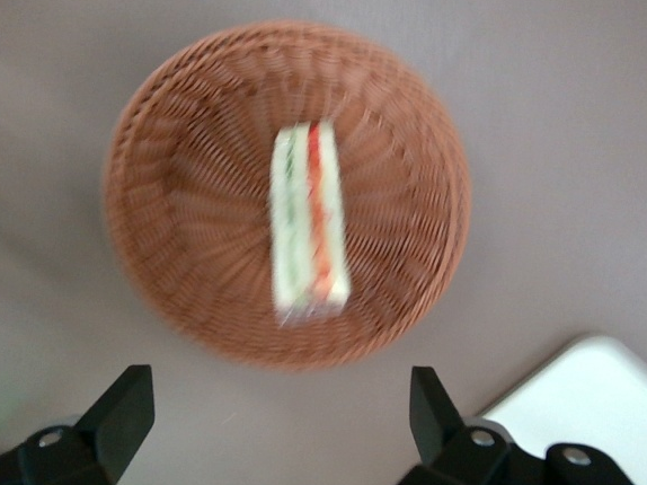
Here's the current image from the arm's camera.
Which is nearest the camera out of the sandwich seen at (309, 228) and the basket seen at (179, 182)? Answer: The sandwich
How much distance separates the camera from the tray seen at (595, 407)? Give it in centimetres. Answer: Approx. 47.7 cm
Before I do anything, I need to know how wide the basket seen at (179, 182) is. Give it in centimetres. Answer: Approx. 28.7 cm
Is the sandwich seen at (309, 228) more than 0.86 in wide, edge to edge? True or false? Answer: True
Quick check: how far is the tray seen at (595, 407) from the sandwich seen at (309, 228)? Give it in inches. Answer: Approx. 15.9 in
